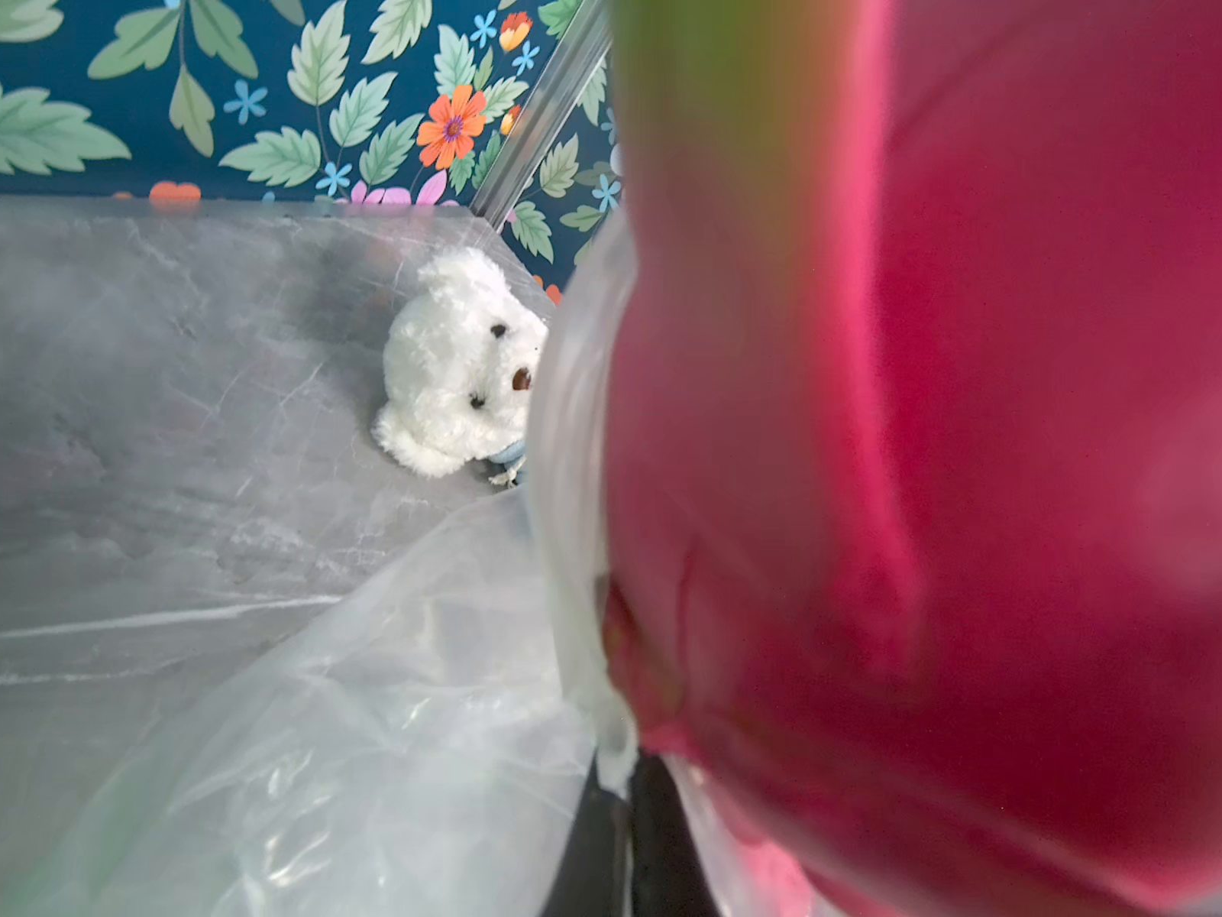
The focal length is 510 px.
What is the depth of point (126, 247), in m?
0.308
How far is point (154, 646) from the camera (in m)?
0.222
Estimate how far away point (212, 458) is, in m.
0.277
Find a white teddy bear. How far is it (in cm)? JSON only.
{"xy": [461, 354], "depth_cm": 32.7}
